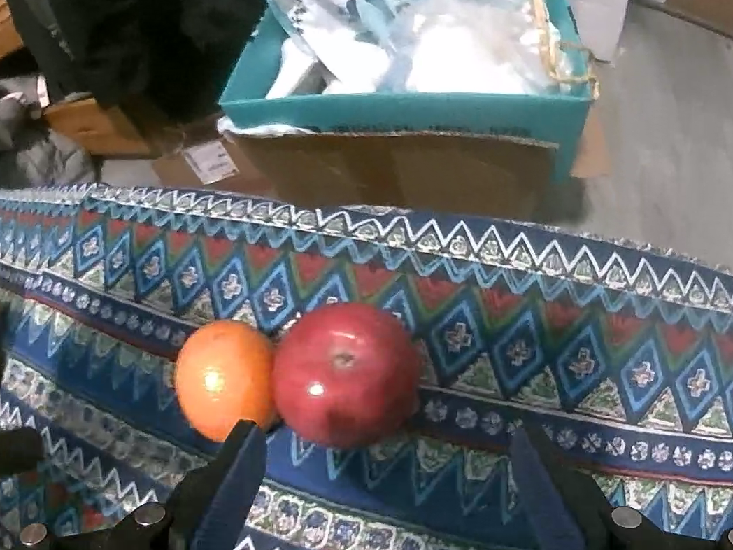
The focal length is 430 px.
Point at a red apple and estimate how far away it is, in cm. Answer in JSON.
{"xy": [345, 364], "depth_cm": 17.9}
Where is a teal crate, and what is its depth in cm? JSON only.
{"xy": [548, 118], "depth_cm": 32.4}
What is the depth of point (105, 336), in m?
0.264
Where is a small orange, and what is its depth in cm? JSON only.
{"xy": [222, 377], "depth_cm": 19.0}
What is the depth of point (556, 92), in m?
0.305
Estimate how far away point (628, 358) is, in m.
0.209
